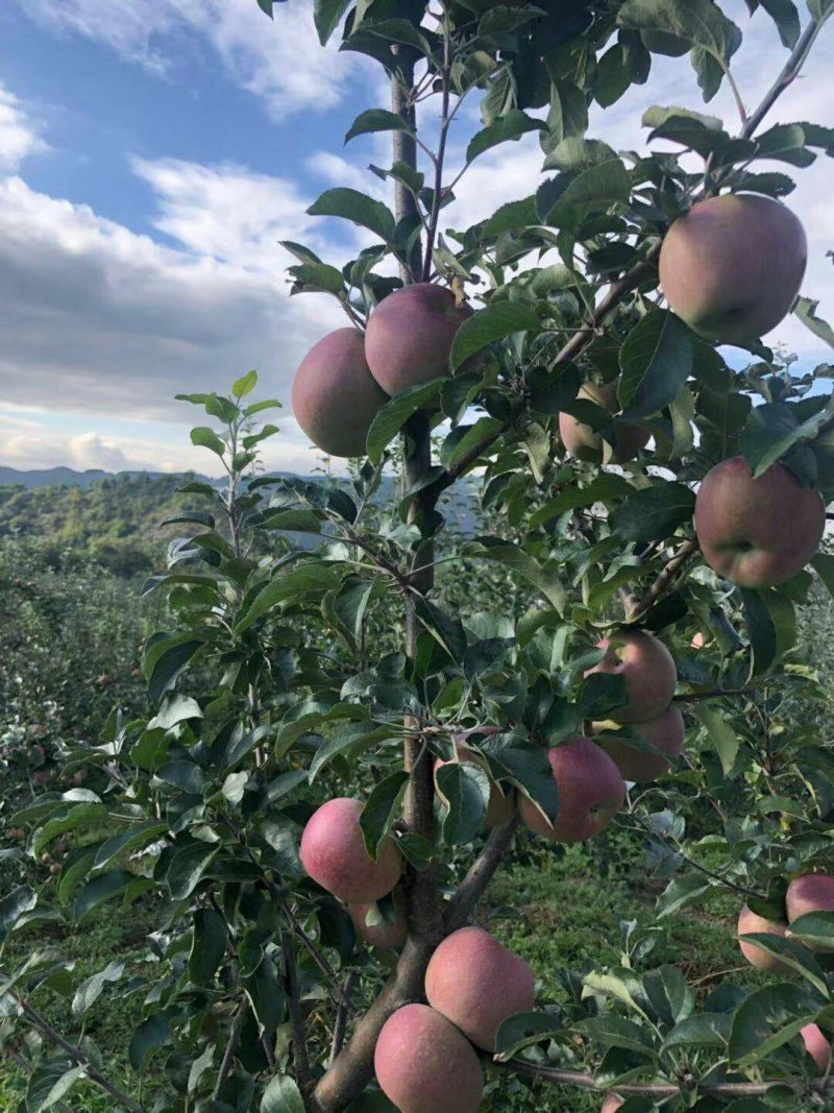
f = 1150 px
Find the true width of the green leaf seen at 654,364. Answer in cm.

3.9

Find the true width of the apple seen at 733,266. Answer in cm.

7.8

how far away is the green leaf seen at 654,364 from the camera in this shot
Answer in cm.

61.6

